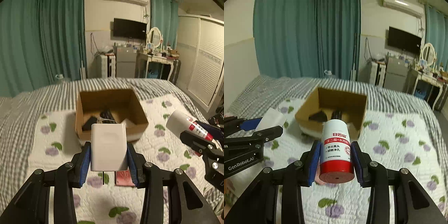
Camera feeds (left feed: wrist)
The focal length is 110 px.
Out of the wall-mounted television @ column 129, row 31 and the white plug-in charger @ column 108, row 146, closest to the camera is the white plug-in charger.
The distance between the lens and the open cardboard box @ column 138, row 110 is 38.0 cm.
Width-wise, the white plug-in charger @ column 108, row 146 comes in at 3.8 cm.
